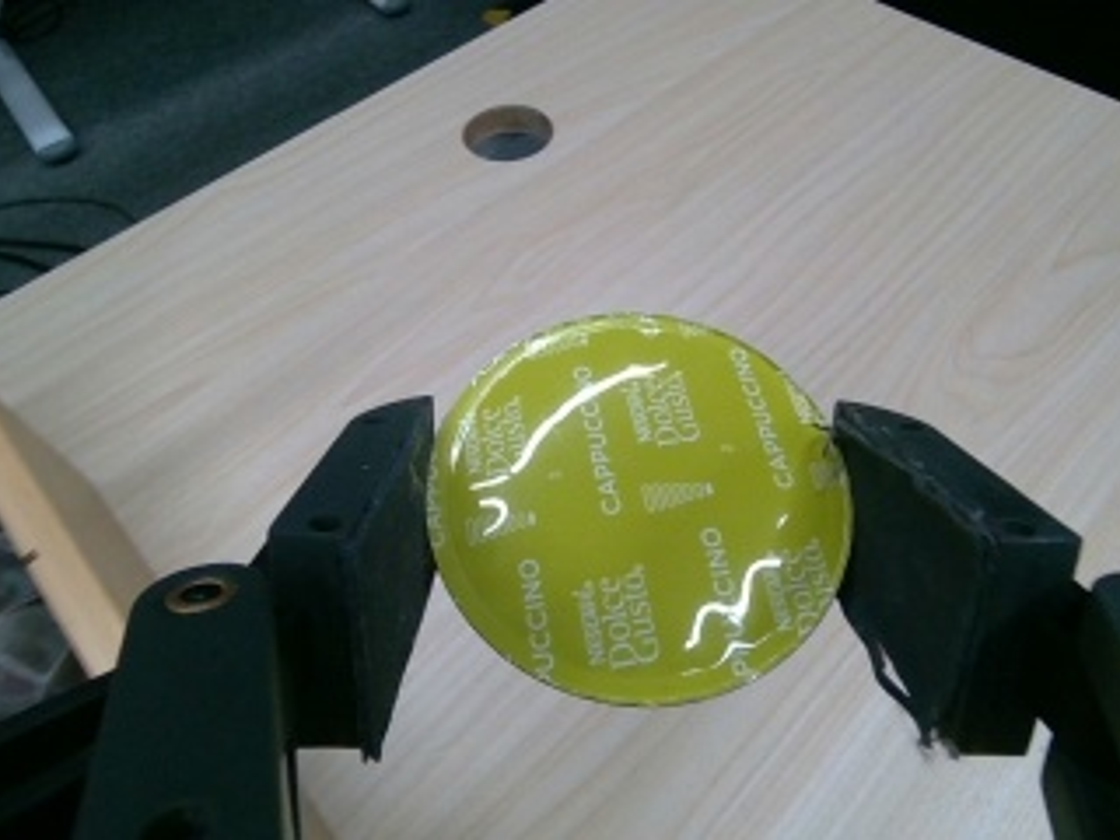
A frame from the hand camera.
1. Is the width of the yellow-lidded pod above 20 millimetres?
Yes
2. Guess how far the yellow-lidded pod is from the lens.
86 millimetres
